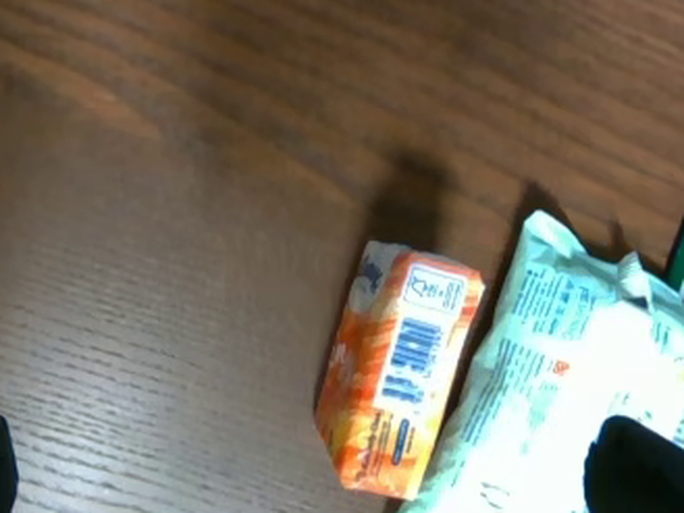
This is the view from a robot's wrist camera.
If the photo were rotated a quarter turn counterclockwise, would the pale green pouch at 597,349 end up nearer the top or bottom?
A) top
B) bottom
A) top
Suppose another picture is butted against this photo's left edge. Is the pale green pouch at 597,349 nearer that shared border than the opposite edge?
A) yes
B) no
B) no
